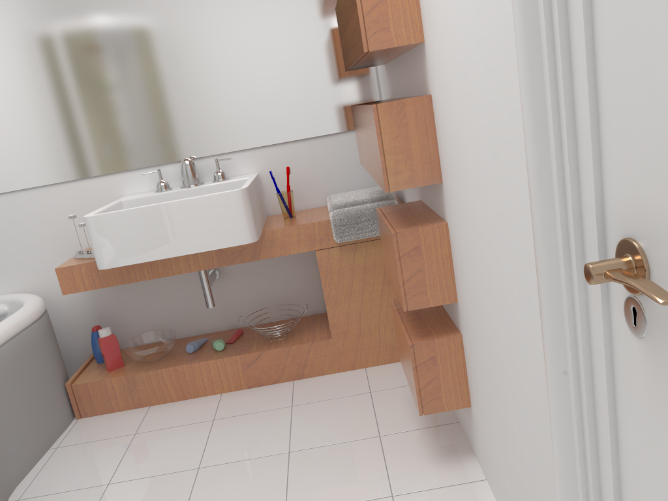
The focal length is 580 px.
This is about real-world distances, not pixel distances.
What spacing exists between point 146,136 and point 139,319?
914 mm

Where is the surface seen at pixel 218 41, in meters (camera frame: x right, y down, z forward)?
(-0.52, -0.94, 2.60)

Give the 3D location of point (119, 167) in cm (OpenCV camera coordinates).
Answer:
(-101, -39, 272)

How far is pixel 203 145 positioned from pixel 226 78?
12.8 inches

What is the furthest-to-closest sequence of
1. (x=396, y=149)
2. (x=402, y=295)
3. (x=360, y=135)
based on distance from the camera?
(x=360, y=135)
(x=402, y=295)
(x=396, y=149)

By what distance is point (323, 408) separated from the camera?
2.35 m

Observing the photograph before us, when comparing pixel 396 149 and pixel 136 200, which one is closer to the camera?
pixel 396 149

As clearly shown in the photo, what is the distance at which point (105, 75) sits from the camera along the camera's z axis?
262 centimetres

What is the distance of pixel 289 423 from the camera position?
2.28m

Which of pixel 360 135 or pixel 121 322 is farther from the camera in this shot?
pixel 121 322

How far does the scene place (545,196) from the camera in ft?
2.52

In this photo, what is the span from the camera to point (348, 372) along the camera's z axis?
2.63 m

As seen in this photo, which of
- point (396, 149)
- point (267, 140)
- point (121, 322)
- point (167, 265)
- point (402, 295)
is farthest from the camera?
point (121, 322)

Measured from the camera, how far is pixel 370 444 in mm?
2052

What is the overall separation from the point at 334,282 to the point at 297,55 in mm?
1043

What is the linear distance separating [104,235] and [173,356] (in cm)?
74

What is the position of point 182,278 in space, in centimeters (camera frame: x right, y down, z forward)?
(-75, 14, 287)

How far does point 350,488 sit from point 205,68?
189cm

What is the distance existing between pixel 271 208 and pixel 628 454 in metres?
2.22

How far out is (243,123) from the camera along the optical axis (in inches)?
106

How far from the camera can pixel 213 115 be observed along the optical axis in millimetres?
2683

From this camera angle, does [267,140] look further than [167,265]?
Yes

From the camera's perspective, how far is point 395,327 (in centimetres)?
214
